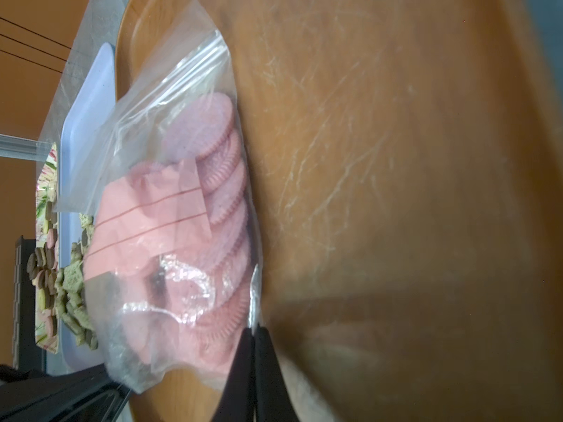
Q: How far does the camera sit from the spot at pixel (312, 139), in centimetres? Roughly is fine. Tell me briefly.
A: I'd say 9 centimeters.
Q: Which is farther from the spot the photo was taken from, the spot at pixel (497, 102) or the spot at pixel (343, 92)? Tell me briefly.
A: the spot at pixel (343, 92)
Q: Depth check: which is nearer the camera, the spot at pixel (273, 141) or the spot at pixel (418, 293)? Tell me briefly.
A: The spot at pixel (418, 293) is closer.
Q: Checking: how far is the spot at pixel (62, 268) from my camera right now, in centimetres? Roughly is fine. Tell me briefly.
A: Close to 27 centimeters.
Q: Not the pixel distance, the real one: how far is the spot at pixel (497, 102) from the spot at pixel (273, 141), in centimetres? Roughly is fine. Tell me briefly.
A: About 7 centimeters, straight-line.
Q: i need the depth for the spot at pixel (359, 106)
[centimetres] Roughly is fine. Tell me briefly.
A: 8 centimeters or so.
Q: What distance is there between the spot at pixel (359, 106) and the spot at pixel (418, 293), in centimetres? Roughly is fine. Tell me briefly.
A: They're about 6 centimeters apart.
